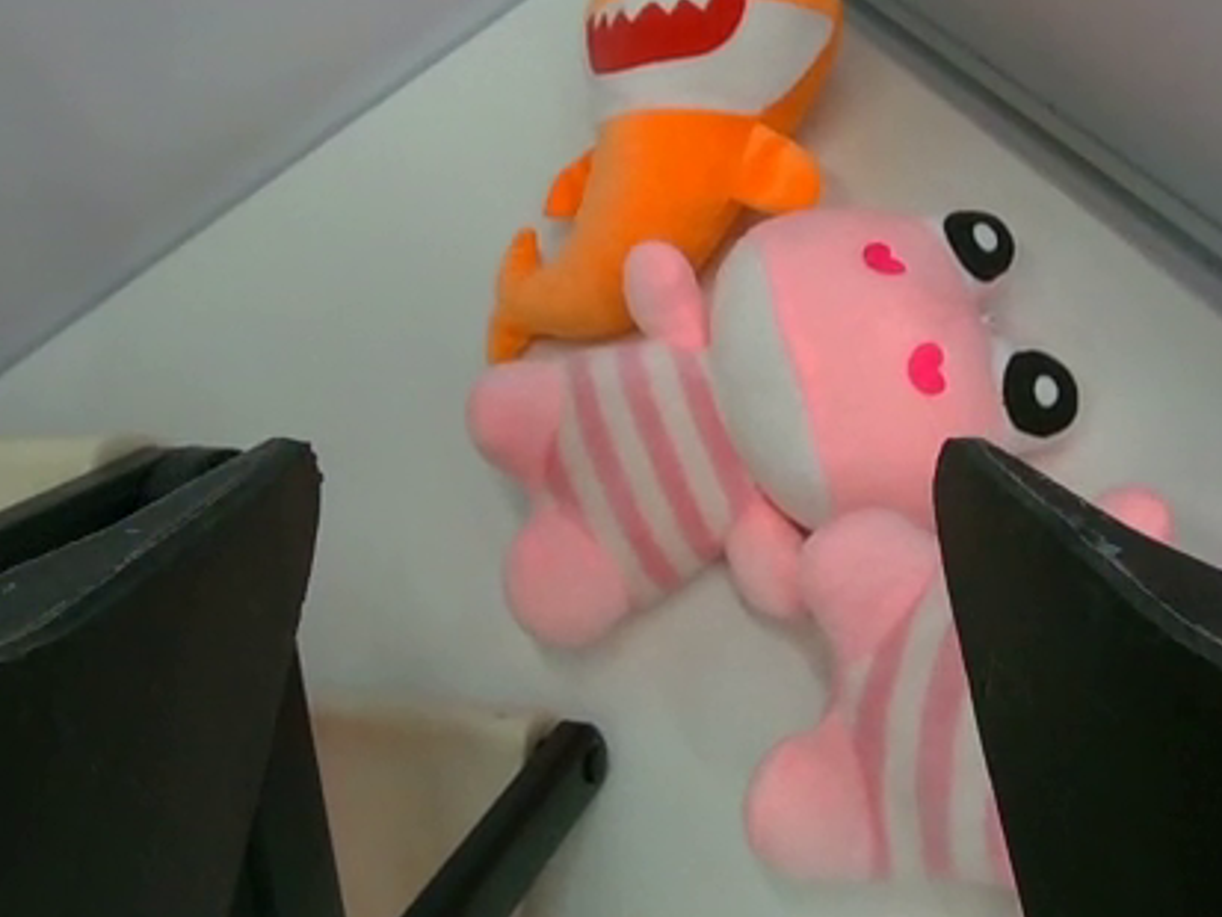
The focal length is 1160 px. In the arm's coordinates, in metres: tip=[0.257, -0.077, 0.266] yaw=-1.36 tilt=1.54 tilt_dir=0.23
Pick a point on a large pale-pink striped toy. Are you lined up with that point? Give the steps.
Large pale-pink striped toy: at (794, 397)
Going straight down, the gripper lands at: (936, 834)
Gap right in the image ~ -0.022 m
Gap up in the image ~ 0.125 m
Image right, in the arm's axes = (cos(yaw), sin(yaw)) = (cos(-1.36), sin(-1.36)) = (0.209, -0.978)
Image up, in the arm's axes = (-sin(yaw), cos(yaw)) = (0.978, 0.209)
Move = gap right * image right + gap up * image up = -0.022 * (0.209, -0.978) + 0.125 * (0.978, 0.209) = (0.118, 0.048) m
New position = tip + move = (0.257, -0.077) + (0.118, 0.048) = (0.375, -0.029) m
Distance to move = sqrt(0.118**2 + 0.048**2) = 0.127 m
Lined up (within 0.02 m)? 0.127 >= 0.02, so no
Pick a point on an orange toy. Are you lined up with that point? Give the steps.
Orange toy: at (717, 13)
Going straight down, the gripper lands at: (936, 834)
Gap right in the image ~ -0.034 m
Gap up in the image ~ 0.297 m
Image right, in the arm's axes = (cos(yaw), sin(yaw)) = (cos(-1.36), sin(-1.36)) = (0.209, -0.978)
Image up, in the arm's axes = (-sin(yaw), cos(yaw)) = (0.978, 0.209)
Move = gap right * image right + gap up * image up = -0.034 * (0.209, -0.978) + 0.297 * (0.978, 0.209) = (0.283, 0.095) m
New position = tip + move = (0.257, -0.077) + (0.283, 0.095) = (0.540, 0.018) m
Distance to move = sqrt(0.283**2 + 0.095**2) = 0.299 m
Lined up (within 0.02 m)? 0.299 >= 0.02, so no
